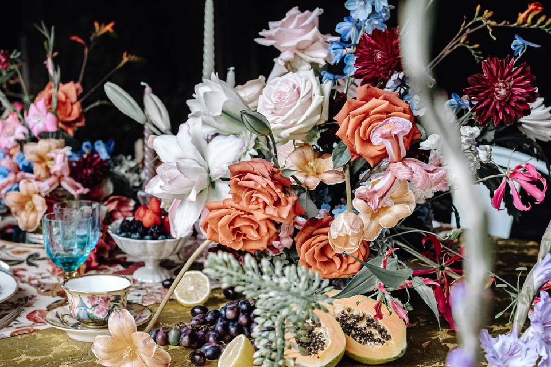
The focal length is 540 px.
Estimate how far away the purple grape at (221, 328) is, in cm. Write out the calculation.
Edges: (221, 318), (221, 335)
Physical span: about 2.4 cm
Span in the image = 335 - 318 = 17 px
Depth = focal length * physical span / span in the image = 540 * 2.4 / 17 = 76.2 cm
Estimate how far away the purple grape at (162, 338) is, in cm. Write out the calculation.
Edges: (161, 328), (161, 346)
Physical span: about 2.5 cm
Span in the image = 346 - 328 = 18 px
Depth = focal length * physical span / span in the image = 540 * 2.5 / 18 = 75.0 cm
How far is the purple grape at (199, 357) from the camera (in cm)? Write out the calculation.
Edges: (198, 349), (198, 366)
Physical span: about 2.3 cm
Span in the image = 366 - 349 = 17 px
Depth = focal length * physical span / span in the image = 540 * 2.3 / 17 = 73.1 cm
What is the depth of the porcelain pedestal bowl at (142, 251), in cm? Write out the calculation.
Edges: (109, 226), (181, 247)
Physical span: about 15.1 cm
Span in the image = sqrt((181 - 109)^2 + (247 - 226)^2) = 75 px
Depth = focal length * physical span / span in the image = 540 * 15.1 / 75 = 108.7 cm
